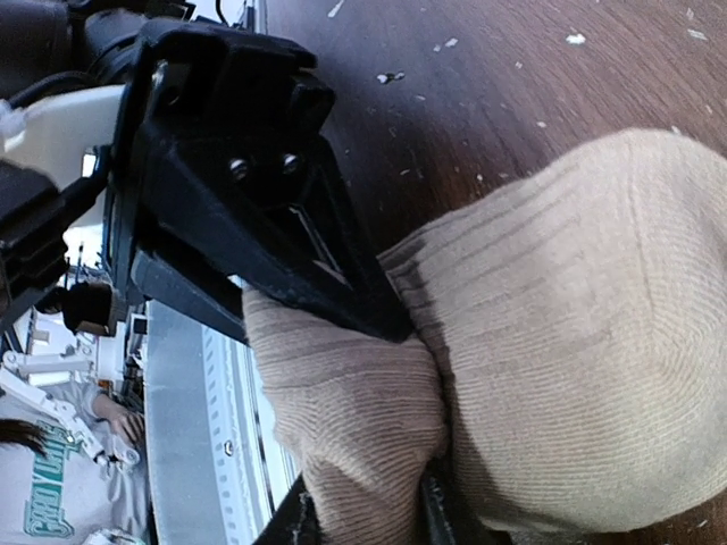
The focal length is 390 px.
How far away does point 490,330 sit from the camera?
0.280ft

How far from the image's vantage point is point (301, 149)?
0.371ft

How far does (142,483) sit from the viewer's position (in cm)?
71.9

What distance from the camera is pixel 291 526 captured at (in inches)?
2.46

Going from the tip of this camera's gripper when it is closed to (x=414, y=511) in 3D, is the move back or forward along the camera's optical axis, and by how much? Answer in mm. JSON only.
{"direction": "back", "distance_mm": 23}

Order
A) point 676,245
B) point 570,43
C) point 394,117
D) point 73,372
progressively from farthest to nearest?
1. point 73,372
2. point 394,117
3. point 570,43
4. point 676,245

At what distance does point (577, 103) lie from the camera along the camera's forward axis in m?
0.081

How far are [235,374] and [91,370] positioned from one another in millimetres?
808

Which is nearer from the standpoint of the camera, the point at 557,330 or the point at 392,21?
the point at 557,330

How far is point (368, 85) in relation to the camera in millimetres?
157

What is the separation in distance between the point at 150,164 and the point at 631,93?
0.119 meters

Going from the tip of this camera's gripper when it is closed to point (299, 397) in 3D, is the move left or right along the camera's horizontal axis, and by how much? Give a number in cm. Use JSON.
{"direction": "left", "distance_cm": 1.7}

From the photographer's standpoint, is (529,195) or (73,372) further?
(73,372)

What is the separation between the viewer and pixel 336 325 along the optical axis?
0.296ft

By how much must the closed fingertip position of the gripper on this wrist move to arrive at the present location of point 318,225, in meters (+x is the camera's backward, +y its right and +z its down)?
(-0.017, -0.016, -0.067)

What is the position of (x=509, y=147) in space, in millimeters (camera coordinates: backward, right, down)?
(-97, 38, -33)

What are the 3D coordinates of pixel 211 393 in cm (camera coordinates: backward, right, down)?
(-25.1, -11.2, 8.8)

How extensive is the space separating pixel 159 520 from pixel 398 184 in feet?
1.941

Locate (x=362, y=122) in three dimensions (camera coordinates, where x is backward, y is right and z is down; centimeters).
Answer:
(-15.6, -0.3, -6.3)

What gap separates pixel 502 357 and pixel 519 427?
0.053 ft

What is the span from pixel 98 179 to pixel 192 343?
24.0 cm

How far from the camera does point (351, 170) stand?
0.156 meters

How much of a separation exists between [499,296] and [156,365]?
509mm

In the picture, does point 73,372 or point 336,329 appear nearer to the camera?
point 336,329

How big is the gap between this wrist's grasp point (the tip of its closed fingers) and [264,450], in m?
0.113

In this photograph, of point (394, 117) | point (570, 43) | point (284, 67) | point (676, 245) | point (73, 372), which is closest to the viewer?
point (676, 245)

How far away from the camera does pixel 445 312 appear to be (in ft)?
0.315
